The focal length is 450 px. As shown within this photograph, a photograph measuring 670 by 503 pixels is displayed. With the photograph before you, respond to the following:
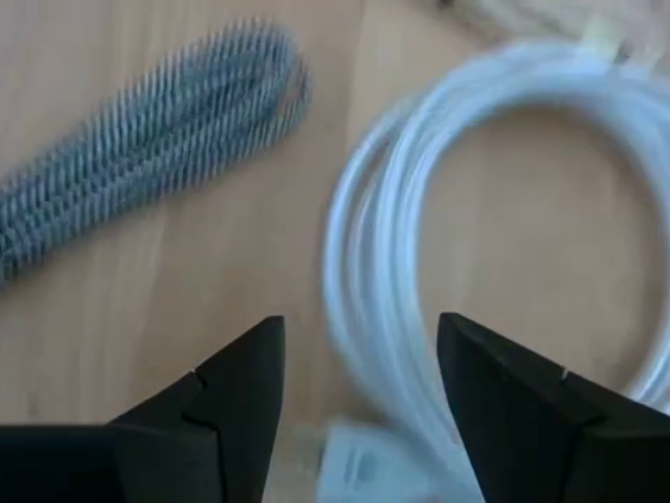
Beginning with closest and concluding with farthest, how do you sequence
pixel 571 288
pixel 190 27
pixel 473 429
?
pixel 473 429, pixel 190 27, pixel 571 288

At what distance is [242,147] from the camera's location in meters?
0.127

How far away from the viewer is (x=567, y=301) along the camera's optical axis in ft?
0.509

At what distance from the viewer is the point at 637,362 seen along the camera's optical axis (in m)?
0.159

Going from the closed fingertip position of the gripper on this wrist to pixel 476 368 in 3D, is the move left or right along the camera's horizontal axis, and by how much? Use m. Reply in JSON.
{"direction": "right", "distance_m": 0.021}

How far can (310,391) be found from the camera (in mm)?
131

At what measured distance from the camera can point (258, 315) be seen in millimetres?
130

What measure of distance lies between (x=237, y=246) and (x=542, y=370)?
3.42 inches

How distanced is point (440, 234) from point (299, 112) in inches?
2.32

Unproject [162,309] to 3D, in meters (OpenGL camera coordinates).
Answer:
(-0.048, -0.016, -0.124)

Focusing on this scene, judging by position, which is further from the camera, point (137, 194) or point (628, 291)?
point (628, 291)

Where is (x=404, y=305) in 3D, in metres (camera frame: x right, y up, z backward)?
(0.019, -0.015, -0.127)

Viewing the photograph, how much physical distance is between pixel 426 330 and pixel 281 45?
9.5cm

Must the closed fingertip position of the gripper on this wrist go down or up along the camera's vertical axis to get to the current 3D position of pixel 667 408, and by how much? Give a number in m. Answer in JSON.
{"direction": "down", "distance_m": 0.032}

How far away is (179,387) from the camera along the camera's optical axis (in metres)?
0.066

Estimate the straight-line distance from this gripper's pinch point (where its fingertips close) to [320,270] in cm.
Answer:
3.2

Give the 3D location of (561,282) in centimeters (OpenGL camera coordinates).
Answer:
(7.7, -1.1, -15.6)

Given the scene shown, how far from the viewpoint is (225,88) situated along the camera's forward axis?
4.91 inches

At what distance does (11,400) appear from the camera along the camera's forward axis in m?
0.112

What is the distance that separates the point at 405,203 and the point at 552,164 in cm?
6.5

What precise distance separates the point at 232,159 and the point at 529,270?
0.338ft

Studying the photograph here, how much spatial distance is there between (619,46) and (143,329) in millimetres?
185

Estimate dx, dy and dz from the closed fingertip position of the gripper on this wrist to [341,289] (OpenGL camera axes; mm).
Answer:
(-4, 8, -22)

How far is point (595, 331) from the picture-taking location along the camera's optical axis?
0.513 ft

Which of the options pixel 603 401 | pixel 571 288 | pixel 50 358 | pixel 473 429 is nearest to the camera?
pixel 603 401

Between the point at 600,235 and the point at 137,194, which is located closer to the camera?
the point at 137,194
